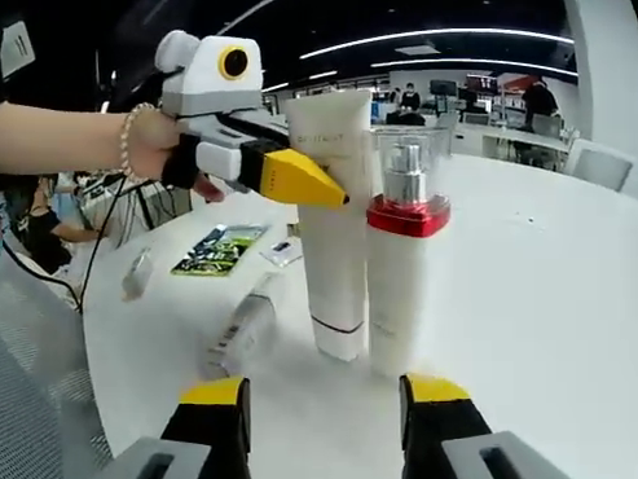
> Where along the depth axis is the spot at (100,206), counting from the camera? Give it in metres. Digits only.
1.400
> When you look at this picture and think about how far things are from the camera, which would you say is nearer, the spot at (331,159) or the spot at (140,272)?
spot at (331,159)
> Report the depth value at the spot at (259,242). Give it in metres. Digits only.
0.425
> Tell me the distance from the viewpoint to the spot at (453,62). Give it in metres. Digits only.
4.481
